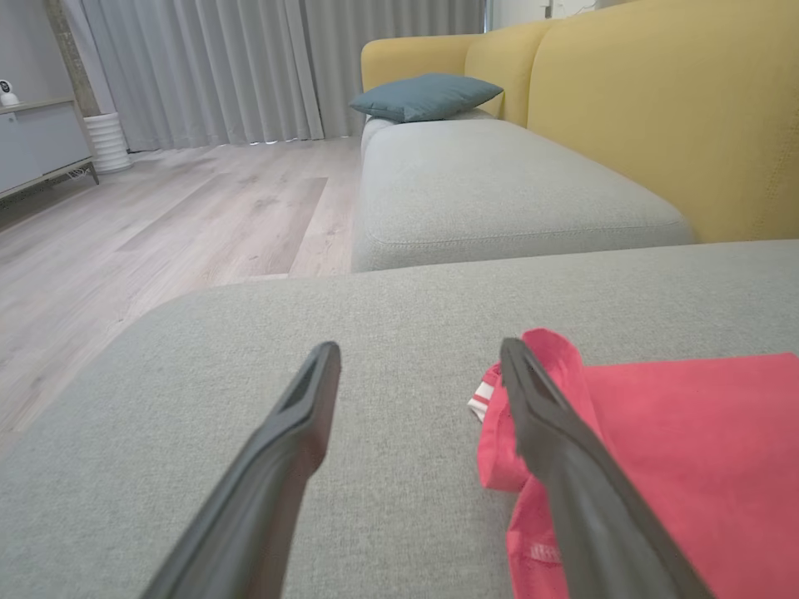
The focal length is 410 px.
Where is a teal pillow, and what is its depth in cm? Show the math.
Pixel: (431, 96)
Opposite edges: (359, 111), (492, 84)
Size in the image = sqrt((492 - 359)^2 + (111 - 84)^2) = 136 px
Physical size ≈ 56.1 cm
Distance from the camera = focal length * physical size / size in the image = 410 * 56.1 / 136 = 169.1 cm
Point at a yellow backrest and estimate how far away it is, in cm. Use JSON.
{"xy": [761, 105], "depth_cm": 55.0}
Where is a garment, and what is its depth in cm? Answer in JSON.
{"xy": [794, 502], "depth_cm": 16.5}
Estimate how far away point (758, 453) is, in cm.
18.1
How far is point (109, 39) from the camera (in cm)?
293.9
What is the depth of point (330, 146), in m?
3.073
